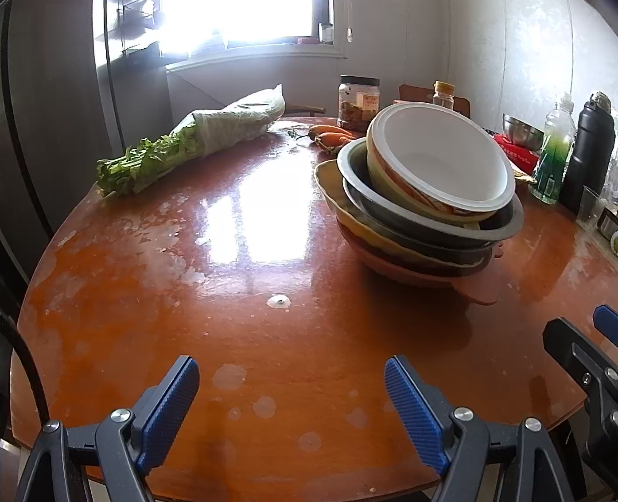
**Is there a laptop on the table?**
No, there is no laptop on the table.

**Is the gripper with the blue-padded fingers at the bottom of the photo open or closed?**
The gripper is open, with its two fingers spread apart.

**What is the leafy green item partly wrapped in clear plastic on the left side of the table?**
A bag of leafy green vegetables

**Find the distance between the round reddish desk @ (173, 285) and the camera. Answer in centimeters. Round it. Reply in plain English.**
The depth at the round reddish desk @ (173, 285) is 18 cm.

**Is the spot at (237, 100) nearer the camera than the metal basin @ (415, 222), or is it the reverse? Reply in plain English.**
Comparing how far the spot at (237, 100) and the metal basin @ (415, 222) are from the camera, the nearer is the metal basin @ (415, 222).

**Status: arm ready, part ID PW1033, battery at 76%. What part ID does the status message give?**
The part ID is PW1033.

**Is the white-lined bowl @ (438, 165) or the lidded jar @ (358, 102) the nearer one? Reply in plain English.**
In the comparison between the white-lined bowl @ (438, 165) and the lidded jar @ (358, 102), the closer to the camera is the white-lined bowl.

